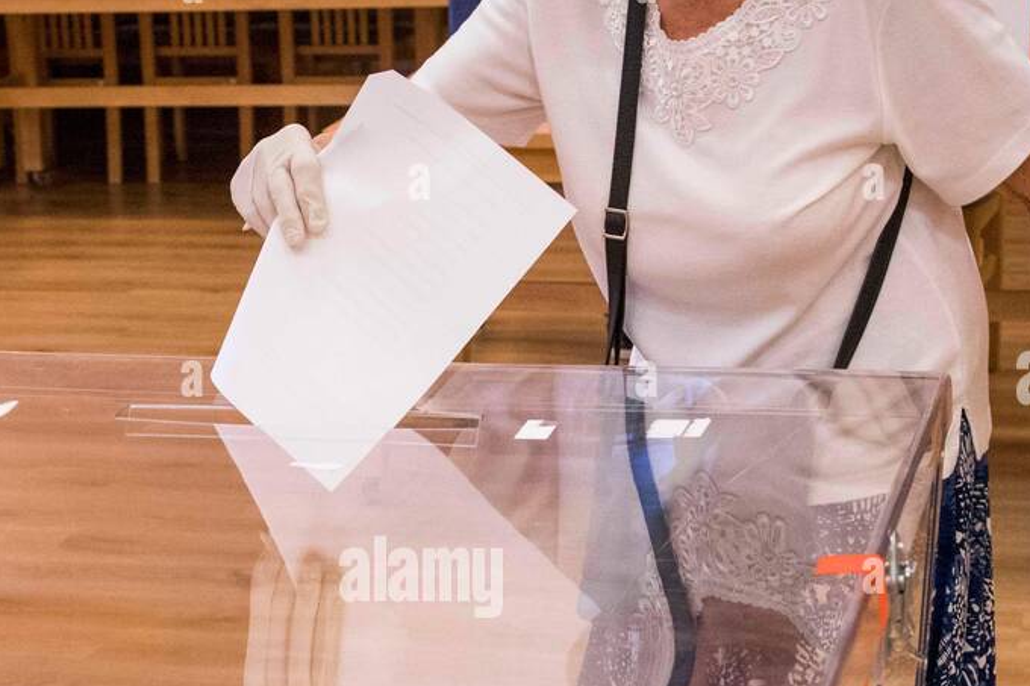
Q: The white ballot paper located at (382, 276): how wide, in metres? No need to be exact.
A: Approximately 0.2 meters
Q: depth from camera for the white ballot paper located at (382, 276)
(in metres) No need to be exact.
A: Approximately 2.5 meters
